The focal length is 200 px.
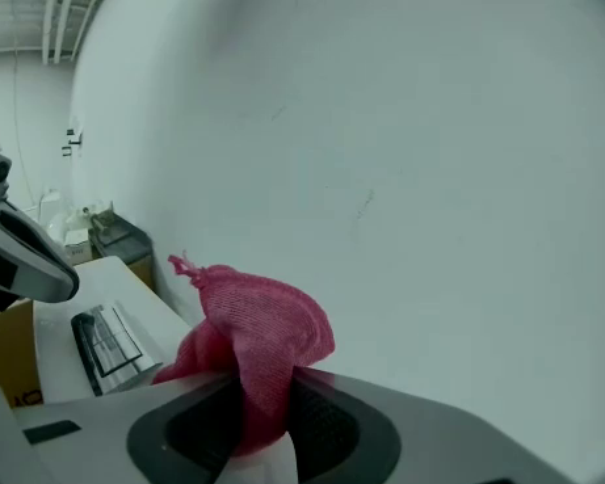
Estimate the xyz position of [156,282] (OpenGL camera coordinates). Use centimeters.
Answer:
(-32.9, -8.6, -37.0)

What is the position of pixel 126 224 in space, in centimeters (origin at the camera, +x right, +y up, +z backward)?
(-44.9, 5.9, -39.7)

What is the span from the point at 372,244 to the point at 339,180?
56 mm

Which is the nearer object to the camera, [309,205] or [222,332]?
[222,332]

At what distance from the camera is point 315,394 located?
0.068m

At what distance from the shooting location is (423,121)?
0.121 m

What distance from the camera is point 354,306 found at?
16.5 cm

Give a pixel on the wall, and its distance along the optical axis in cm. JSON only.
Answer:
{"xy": [415, 159], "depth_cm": 12.9}

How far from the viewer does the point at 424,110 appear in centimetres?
11.9

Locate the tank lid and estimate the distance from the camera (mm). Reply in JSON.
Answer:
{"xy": [117, 345], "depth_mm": 83}

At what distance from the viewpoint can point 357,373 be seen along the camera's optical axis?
0.170 metres

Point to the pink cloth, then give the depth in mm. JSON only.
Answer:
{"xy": [253, 324], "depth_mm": 87}

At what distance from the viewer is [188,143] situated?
0.781ft

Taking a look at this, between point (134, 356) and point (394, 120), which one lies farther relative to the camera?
point (394, 120)

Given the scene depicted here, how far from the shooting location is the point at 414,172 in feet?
0.428

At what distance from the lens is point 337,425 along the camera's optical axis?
0.055 m

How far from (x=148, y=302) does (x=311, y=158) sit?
19.9cm

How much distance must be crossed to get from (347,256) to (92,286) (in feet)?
0.862

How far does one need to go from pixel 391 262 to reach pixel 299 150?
11.9 cm

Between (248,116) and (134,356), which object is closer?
(134,356)
